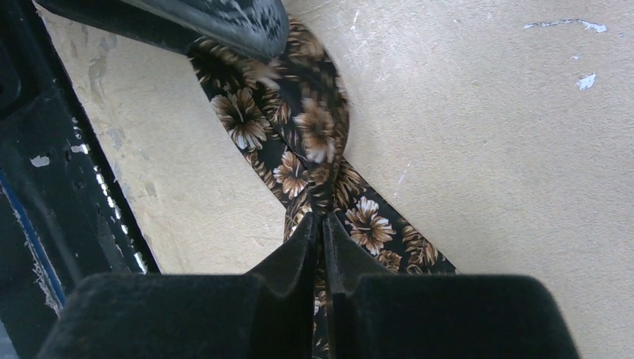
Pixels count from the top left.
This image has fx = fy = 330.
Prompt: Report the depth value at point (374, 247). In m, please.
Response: 0.155 m

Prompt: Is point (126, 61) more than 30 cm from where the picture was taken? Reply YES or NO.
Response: NO

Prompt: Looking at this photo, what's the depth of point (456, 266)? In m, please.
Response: 0.151 m

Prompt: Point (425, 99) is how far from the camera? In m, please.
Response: 0.147 m

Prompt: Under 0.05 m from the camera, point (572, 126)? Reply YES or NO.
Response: NO

